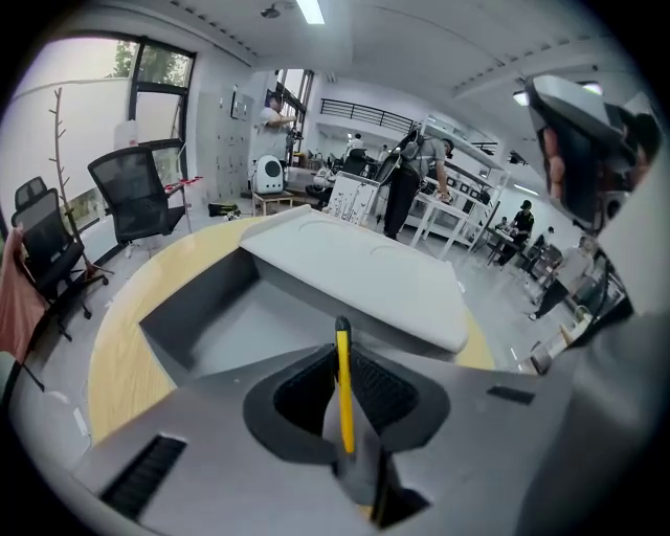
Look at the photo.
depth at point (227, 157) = 1.9 m
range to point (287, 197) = 1.7 m
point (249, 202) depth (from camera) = 2.4 m
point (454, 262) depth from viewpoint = 2.3 m
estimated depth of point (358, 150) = 1.9 m
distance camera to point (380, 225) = 2.6 m
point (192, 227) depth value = 1.6 m
